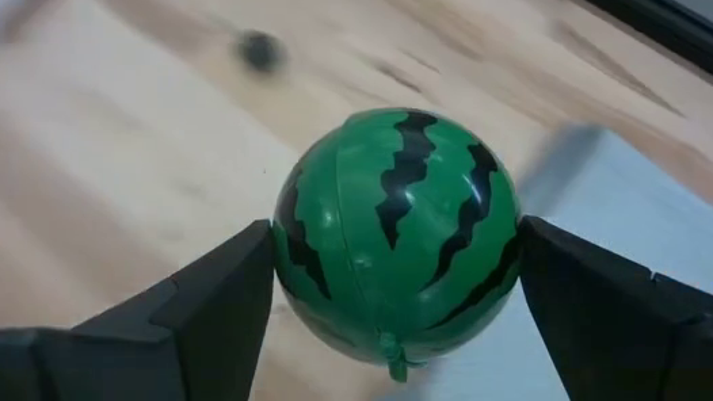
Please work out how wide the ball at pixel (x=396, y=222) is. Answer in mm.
57 mm
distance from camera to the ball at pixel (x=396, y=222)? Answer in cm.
8.5 cm
